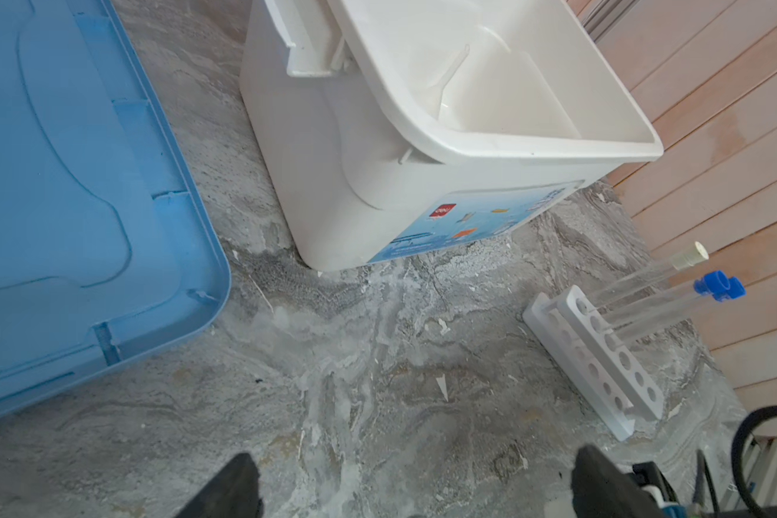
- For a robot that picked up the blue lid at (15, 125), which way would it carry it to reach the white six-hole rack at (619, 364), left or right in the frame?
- right
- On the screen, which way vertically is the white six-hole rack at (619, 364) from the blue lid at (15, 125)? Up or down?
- down
